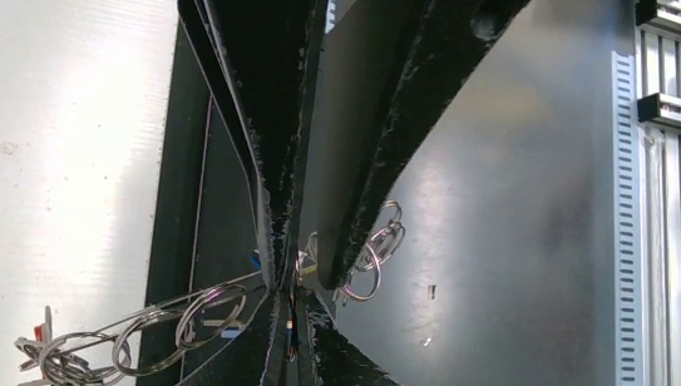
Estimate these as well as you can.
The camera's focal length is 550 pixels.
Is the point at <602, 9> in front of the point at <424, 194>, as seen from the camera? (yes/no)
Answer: No.
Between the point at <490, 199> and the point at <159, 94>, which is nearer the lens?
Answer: The point at <159, 94>.
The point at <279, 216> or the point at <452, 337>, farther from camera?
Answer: The point at <452, 337>.
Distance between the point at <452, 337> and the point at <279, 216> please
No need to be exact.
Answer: 450 millimetres.
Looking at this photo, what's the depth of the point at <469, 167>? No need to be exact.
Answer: 573 millimetres.
